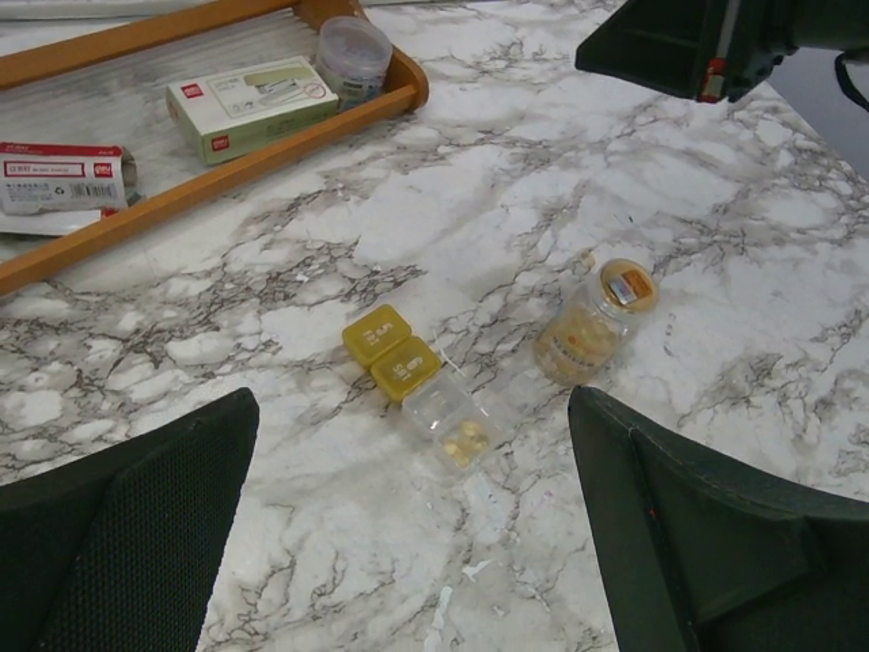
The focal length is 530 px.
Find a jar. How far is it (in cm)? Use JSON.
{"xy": [602, 315], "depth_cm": 31.6}
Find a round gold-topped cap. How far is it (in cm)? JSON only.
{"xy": [629, 285], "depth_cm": 31.1}
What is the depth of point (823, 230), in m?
0.540
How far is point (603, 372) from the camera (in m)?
0.394
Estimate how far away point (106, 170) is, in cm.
33.2
